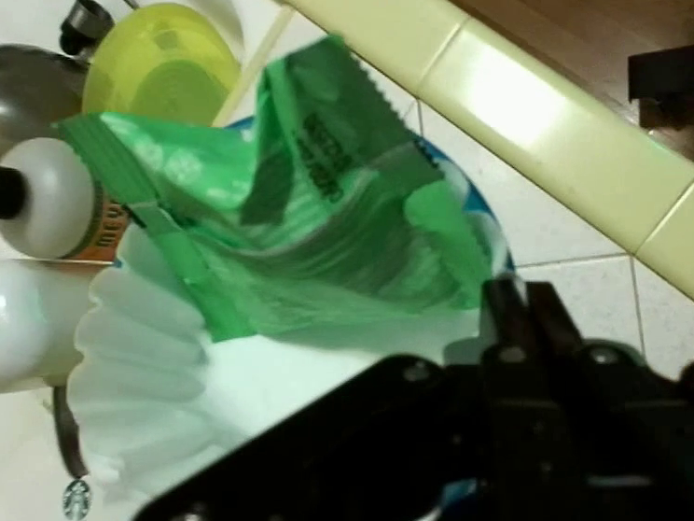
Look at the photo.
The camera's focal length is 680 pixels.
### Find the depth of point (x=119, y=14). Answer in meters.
0.720 m

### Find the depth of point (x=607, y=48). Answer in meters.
1.151 m

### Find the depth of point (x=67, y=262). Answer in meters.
0.398 m

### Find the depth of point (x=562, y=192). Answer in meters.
0.359 m

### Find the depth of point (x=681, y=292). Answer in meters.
0.336 m

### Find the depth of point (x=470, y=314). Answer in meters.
0.195 m

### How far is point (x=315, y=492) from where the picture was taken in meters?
0.096 m

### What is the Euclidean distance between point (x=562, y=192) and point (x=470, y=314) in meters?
0.190 m

